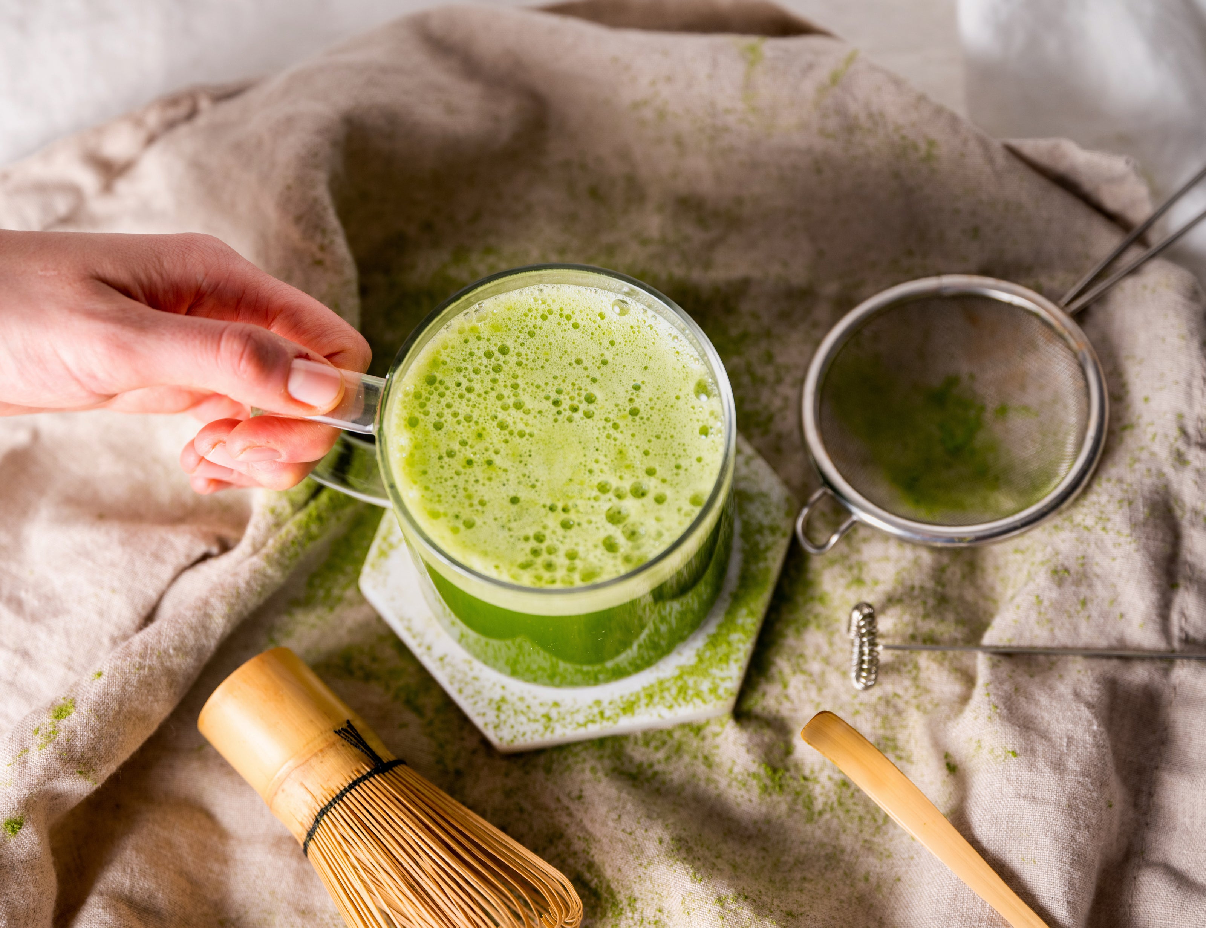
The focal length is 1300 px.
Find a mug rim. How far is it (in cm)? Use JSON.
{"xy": [584, 588], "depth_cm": 29.9}
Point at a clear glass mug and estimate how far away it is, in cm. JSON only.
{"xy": [525, 611], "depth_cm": 31.5}
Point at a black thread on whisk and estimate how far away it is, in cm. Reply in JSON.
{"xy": [357, 781], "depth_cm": 34.2}
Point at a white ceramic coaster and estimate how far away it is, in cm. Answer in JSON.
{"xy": [614, 700], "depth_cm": 36.9}
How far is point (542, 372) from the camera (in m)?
0.334
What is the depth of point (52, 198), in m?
0.429
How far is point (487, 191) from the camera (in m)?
0.437
